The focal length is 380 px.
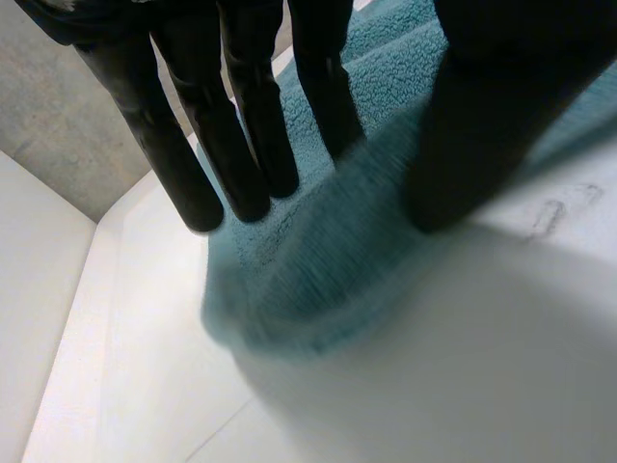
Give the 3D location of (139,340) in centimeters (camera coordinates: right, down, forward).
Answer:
(-10.2, 6.4, 22.6)

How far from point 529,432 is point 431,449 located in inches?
0.87

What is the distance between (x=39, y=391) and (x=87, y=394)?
0.072 m

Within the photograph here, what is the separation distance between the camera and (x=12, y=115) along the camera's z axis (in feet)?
1.675

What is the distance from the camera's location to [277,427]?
122 mm

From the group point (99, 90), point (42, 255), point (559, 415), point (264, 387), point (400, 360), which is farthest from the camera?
point (99, 90)

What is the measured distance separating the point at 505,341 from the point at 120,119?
605 millimetres

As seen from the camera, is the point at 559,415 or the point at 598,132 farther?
the point at 598,132

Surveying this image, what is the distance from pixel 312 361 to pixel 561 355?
0.074 meters

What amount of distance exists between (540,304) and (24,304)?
1.244ft

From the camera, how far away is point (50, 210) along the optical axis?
48.9 cm

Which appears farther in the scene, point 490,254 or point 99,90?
point 99,90

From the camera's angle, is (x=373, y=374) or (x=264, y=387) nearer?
(x=373, y=374)

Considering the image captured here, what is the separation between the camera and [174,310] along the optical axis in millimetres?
224

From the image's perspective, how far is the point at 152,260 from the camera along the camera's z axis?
30.6 cm

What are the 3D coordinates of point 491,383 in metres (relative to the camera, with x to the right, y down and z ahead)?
(0.044, 0.036, 0.090)

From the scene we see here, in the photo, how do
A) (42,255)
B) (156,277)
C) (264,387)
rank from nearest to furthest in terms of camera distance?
(264,387), (156,277), (42,255)

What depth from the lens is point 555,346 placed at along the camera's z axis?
87 mm

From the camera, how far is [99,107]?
0.545 meters

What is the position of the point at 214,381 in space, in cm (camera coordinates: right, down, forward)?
(-4.0, 6.1, 15.7)

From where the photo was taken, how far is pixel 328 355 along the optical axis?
0.128 metres

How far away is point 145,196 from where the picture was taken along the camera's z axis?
19.64 inches

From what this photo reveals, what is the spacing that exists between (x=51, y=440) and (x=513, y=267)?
0.256 meters
